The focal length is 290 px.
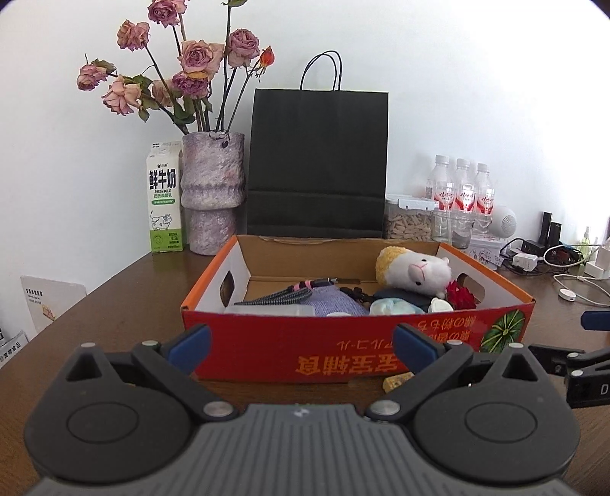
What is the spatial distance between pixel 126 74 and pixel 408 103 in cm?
71.1

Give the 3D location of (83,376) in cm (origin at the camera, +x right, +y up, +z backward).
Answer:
(-7.2, -4.0, -6.7)

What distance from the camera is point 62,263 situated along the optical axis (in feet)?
2.223

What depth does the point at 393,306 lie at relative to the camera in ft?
0.786

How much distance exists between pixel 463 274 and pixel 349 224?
0.767ft

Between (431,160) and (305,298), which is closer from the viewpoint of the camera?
(305,298)

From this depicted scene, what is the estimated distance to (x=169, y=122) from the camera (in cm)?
57.1

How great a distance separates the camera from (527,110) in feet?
1.755

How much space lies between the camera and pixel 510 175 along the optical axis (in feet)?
1.951

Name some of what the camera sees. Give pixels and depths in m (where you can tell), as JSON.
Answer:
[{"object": "wooden block", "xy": [396, 381]}, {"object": "milk carton", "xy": [164, 198], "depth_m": 0.529}, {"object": "plush sheep", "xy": [415, 273], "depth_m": 0.308}, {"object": "black paper bag", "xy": [318, 163], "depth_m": 0.498}]

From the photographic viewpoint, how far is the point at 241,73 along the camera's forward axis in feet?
1.748

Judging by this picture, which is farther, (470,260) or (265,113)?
(265,113)

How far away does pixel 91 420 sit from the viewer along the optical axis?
4.3cm

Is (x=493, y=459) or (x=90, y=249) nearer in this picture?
(x=493, y=459)

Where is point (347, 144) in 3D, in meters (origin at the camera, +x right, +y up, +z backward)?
(0.080, 0.202, -0.483)

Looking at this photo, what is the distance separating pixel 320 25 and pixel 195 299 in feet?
2.125

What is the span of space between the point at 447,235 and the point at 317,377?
0.416 m

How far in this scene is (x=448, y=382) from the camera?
7.0cm
